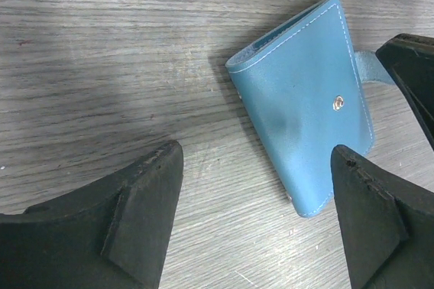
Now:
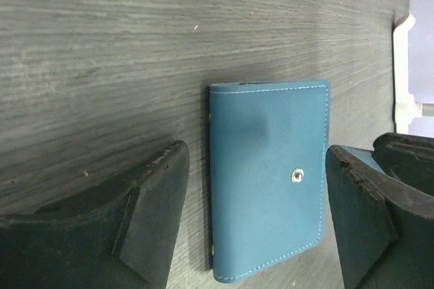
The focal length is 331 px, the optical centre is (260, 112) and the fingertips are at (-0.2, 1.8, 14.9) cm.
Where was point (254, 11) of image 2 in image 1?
out of view
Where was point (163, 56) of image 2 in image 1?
[280, 9]
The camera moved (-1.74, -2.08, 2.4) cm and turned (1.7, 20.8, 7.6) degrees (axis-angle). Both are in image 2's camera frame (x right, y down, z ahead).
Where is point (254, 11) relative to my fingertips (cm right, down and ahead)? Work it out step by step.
Same point in image 1: out of view, so can't triangulate
Depth ~ 19.0 cm
Right of the camera = (x - centre x) * depth / focal length = (254 - 260) * 19.0 / 331 = -0.3 cm
Down from the camera = (y - centre y) * depth / focal length = (11 - 112) * 19.0 / 331 = -5.8 cm
Offset = (right, down, depth) - fingertips = (-0.3, -5.8, 19.0) - (-0.2, 1.8, 14.9) = (-0.1, -7.6, 4.1) cm
Is that point where the fingertips would close? no
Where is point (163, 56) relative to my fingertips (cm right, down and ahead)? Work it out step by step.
Same point in image 1: (280, 9)
Lens distortion: small
Without the rotation = (280, 9) rotated by (-1.7, -20.8, -7.6) degrees = (143, 21)
Parallax in y = 21 - 56 = -35 px
Pixels from centre = 21 - 112 = -91 px
Depth = (focal length * move down - pixels from centre * move ahead) / parallax = (331 * (-2.08) - (-91) * 2.4) / (-35) = (-688.48 - (-218.4)) / (-35) = -470.08 / (-35) = 13.4 cm
Right of the camera = (x - centre x) * depth / focal length = (163 - 260) * 13.4 / 331 = -3.9 cm
Down from the camera = (y - centre y) * depth / focal length = (56 - 112) * 13.4 / 331 = -2.3 cm
Offset = (right, down, depth) - fingertips = (-3.9, -2.3, 13.4) - (-0.2, 1.8, 14.9) = (-3.7, -4.1, -1.5) cm
Is that point where the fingertips would close? no
